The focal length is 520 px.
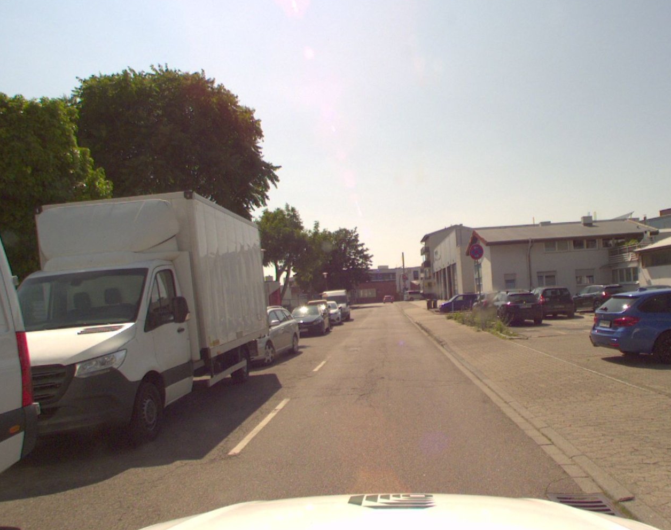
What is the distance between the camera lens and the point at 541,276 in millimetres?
45402

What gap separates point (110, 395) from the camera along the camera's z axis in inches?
222

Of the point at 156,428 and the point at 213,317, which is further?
the point at 213,317

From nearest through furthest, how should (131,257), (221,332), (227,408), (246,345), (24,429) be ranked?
(24,429), (131,257), (227,408), (221,332), (246,345)

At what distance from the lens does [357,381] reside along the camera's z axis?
9.61 metres

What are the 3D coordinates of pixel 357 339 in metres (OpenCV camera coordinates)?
(0.91, 2.75, 19.08)

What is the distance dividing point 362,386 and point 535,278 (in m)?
35.6

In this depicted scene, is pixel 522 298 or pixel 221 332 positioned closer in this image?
pixel 221 332

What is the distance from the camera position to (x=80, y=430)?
544cm

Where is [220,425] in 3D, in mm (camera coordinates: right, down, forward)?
(-1490, 2122, 6958)

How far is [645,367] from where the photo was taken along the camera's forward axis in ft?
29.2

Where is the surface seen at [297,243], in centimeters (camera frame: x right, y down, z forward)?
(-294, -171, 4416)

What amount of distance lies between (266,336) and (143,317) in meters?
5.39

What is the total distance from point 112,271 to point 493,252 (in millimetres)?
37902

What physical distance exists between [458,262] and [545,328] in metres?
42.6

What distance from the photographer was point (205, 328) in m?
7.94

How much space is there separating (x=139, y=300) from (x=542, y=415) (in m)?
5.89

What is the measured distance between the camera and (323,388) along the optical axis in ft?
29.7

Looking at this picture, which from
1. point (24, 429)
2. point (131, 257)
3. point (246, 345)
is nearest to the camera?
point (24, 429)

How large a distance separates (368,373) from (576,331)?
9.55m

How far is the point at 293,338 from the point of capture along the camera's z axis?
1560cm

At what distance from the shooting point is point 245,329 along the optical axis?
33.2 ft

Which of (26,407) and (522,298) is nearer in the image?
(26,407)
